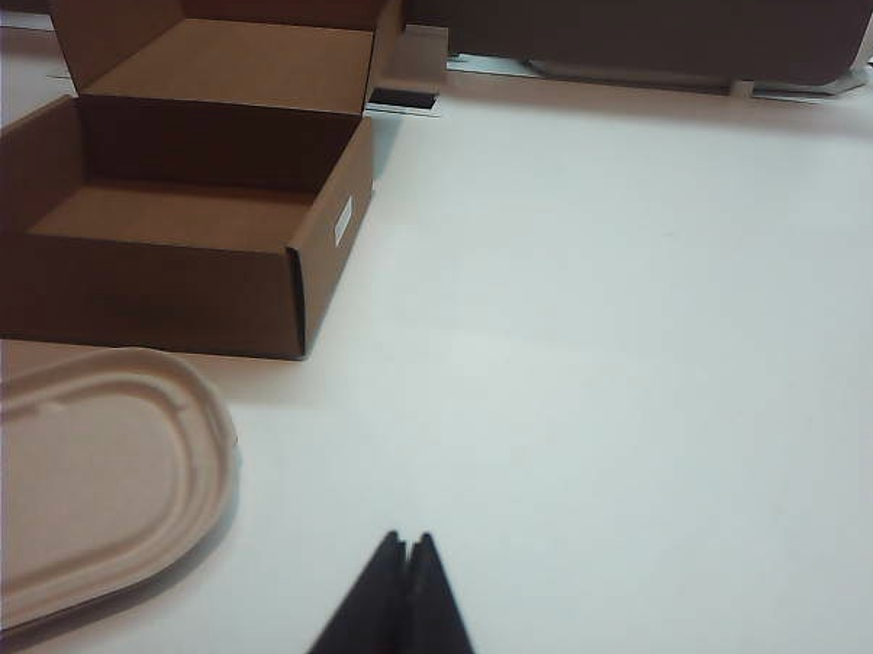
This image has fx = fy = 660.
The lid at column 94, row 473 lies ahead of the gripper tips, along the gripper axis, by 12.3 cm.
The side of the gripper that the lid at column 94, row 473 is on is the left.
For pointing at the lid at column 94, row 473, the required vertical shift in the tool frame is down.
